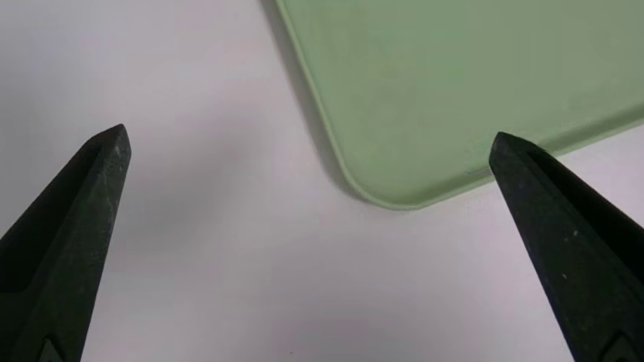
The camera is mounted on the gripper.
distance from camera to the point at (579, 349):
0.096m.
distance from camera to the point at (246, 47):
0.259m.
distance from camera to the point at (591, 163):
0.275m.
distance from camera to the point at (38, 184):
0.251m.
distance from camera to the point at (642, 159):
0.277m.
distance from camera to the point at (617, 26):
0.273m.
